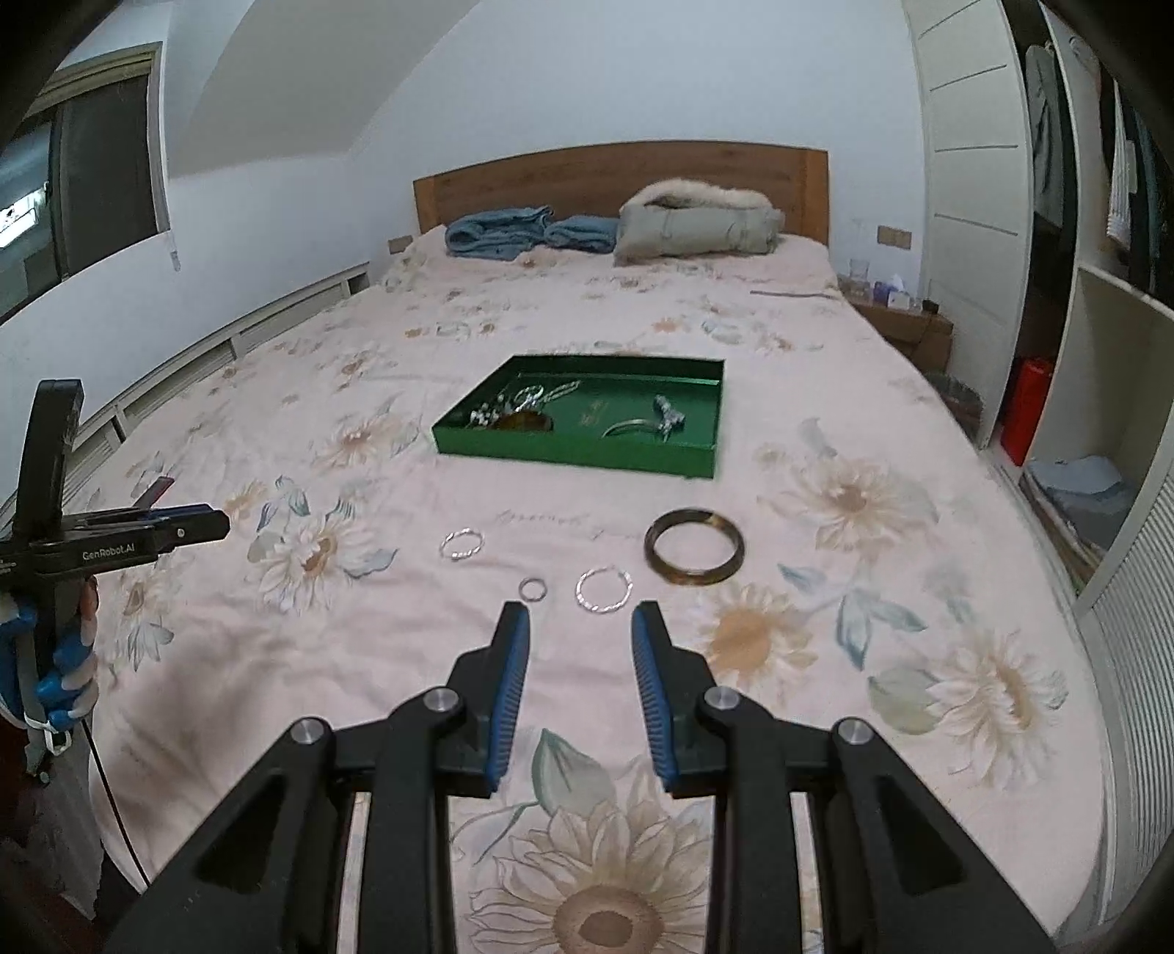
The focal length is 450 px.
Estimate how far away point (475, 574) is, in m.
0.33
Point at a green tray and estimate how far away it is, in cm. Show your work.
Position in the image: (617, 389)
Endpoints: (464, 397), (718, 420)
Apparent span = √((718 − 464)² + (420 − 397)²) = 255 px
True span ≈ 30.4 cm
Distance from the camera = focal length × true span / apparent span = 450 × 30.4 / 255 = 53.6 cm
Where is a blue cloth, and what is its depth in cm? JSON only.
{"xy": [503, 233], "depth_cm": 146.5}
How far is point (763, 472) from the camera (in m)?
0.39
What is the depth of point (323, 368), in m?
0.83
